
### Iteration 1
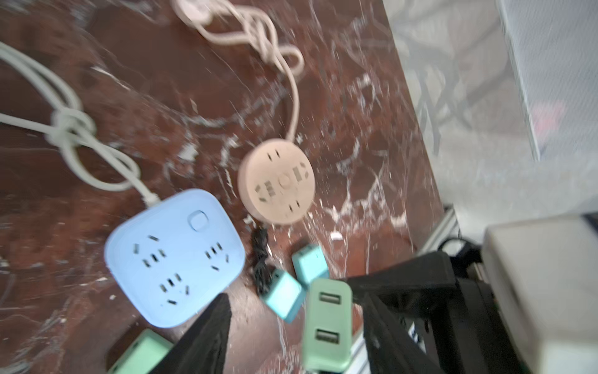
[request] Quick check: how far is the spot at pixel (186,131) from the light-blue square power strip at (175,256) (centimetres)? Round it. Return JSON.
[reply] {"answer_cm": 13}
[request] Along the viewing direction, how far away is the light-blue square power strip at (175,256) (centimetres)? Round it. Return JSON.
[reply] {"answer_cm": 19}
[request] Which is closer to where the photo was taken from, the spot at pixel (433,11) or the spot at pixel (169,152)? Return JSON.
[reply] {"answer": "spot at pixel (169,152)"}

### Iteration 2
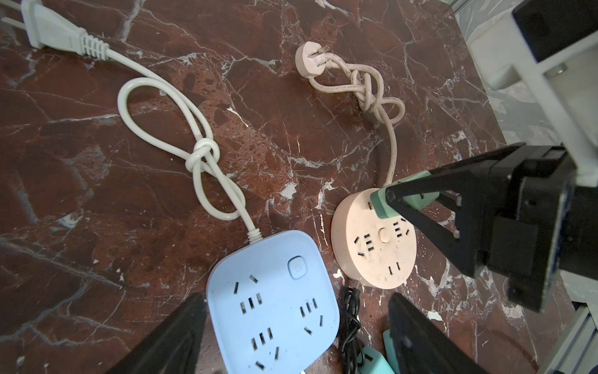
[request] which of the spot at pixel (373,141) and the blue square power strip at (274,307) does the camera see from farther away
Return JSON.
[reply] {"answer": "spot at pixel (373,141)"}
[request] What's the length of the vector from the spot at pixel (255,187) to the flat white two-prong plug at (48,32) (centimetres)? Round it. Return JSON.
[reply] {"answer_cm": 19}
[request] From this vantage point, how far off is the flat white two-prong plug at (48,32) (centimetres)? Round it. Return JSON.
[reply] {"answer_cm": 16}

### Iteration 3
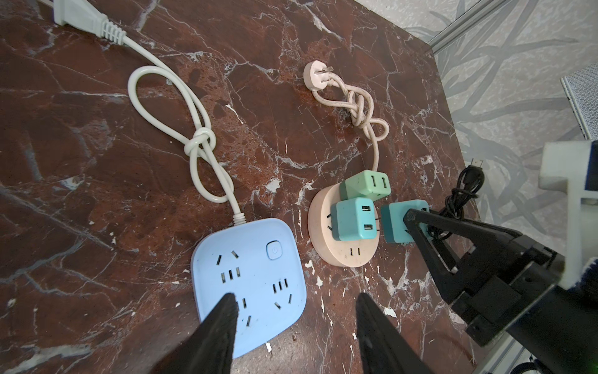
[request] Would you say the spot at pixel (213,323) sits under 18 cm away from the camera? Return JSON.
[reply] {"answer": true}
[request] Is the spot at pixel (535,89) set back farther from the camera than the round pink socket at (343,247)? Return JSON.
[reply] {"answer": true}
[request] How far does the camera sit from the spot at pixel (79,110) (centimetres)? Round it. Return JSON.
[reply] {"answer_cm": 18}
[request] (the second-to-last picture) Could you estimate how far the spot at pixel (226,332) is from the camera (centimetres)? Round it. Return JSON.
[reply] {"answer_cm": 15}
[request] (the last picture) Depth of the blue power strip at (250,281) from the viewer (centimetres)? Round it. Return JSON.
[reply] {"answer_cm": 19}

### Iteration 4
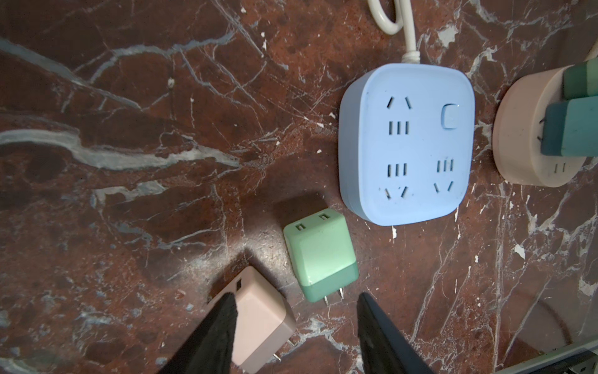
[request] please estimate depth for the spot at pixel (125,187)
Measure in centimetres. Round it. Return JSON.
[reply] {"answer_cm": 12}
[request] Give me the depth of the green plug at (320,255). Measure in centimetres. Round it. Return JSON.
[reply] {"answer_cm": 13}
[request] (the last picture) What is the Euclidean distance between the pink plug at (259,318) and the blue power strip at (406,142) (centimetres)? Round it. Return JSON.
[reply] {"answer_cm": 14}
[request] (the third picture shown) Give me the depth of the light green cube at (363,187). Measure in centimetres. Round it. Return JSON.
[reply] {"answer_cm": 23}
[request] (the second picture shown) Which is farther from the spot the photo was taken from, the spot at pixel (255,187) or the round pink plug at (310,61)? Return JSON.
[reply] {"answer": "round pink plug at (310,61)"}
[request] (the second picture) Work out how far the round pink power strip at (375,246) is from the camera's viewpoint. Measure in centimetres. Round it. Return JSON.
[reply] {"answer_cm": 22}
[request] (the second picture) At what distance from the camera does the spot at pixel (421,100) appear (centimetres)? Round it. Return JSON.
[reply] {"answer_cm": 38}
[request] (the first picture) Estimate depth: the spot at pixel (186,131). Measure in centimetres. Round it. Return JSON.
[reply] {"answer_cm": 24}
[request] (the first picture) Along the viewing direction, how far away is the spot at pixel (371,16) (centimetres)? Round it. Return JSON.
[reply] {"answer_cm": 49}
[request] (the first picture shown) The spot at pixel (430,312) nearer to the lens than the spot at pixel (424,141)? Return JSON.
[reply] {"answer": true}
